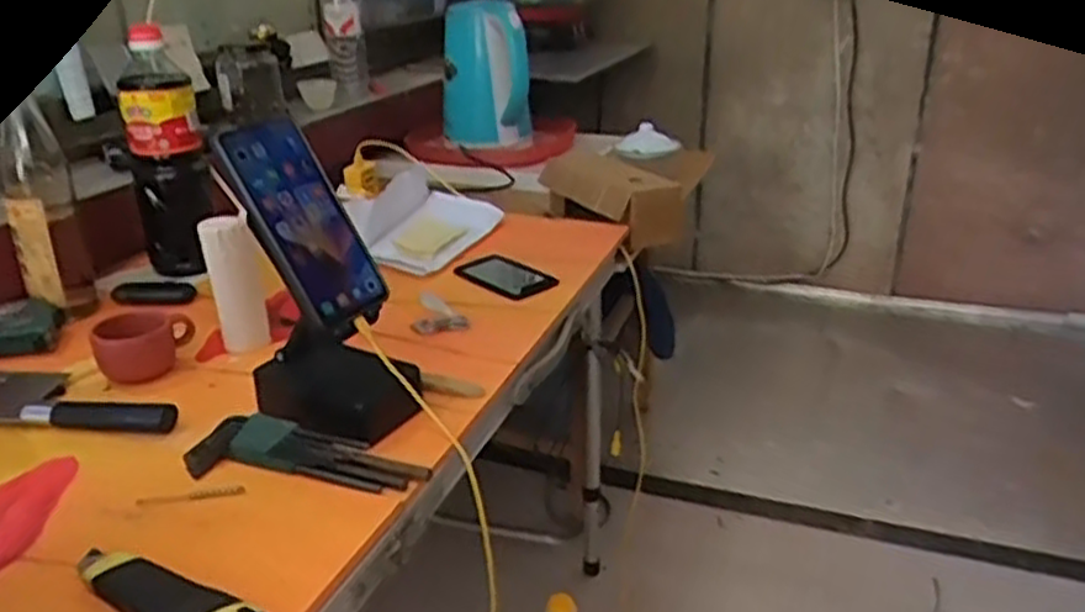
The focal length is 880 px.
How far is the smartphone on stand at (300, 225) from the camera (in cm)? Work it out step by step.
Edges: (231, 127), (346, 333)
Real size ≈ 17.8 cm
Apparent size = √((346 − 231)² + (333 − 127)²) = 236 px
Depth = focal length × real size / apparent size = 880 × 17.8 / 236 = 66.4 cm
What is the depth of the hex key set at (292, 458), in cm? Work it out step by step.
Edges: (183, 455), (431, 475)
Real size ≈ 18.1 cm
Apparent size = √((431 − 183)² + (475 − 455)²) = 249 px
Depth = focal length × real size / apparent size = 880 × 18.1 / 249 = 64.0 cm
